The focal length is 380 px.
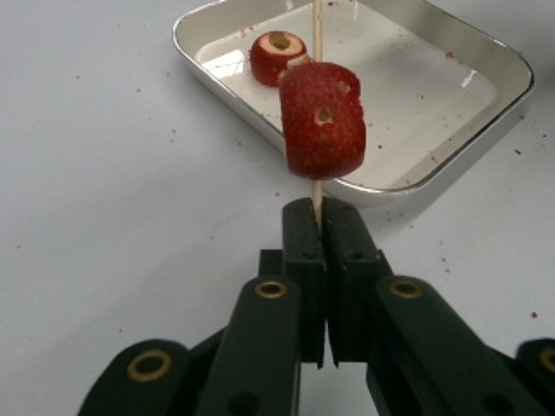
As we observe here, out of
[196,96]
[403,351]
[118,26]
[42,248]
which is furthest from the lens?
[118,26]

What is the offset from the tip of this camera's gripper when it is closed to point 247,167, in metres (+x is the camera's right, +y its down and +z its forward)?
(-0.023, -0.025, 0.053)

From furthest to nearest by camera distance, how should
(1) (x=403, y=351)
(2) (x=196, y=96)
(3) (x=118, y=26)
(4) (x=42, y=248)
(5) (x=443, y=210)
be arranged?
(3) (x=118, y=26)
(2) (x=196, y=96)
(5) (x=443, y=210)
(4) (x=42, y=248)
(1) (x=403, y=351)

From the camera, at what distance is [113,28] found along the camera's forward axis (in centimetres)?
21.6

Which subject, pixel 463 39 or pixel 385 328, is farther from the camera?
pixel 463 39

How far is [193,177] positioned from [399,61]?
0.141 meters

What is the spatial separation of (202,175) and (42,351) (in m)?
0.084

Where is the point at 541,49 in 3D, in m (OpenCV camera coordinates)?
(0.176, -0.106, 0.248)

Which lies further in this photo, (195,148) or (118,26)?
(118,26)

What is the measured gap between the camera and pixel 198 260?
13.9 centimetres

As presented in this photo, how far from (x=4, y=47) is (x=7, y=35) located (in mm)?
12

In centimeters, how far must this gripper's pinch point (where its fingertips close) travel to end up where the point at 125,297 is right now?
6.8

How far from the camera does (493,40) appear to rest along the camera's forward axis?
211mm

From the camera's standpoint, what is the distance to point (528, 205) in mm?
169

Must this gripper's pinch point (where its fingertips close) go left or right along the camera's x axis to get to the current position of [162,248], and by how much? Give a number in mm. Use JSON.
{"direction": "left", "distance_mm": 53}

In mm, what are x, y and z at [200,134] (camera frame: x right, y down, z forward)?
(-36, -34, 175)

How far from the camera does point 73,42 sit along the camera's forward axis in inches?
8.09

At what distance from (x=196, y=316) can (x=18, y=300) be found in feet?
0.196

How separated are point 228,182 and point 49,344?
8.6cm

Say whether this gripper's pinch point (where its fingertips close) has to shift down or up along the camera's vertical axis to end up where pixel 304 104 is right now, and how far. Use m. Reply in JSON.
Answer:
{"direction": "up", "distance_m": 0.029}

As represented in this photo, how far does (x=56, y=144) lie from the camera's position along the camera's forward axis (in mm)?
164

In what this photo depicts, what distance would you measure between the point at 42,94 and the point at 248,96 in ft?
0.327

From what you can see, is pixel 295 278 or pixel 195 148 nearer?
pixel 295 278

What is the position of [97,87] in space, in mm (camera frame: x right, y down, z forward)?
(-90, -60, 187)

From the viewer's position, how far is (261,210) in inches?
6.07

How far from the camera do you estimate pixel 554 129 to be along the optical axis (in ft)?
0.662

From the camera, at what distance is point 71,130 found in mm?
169
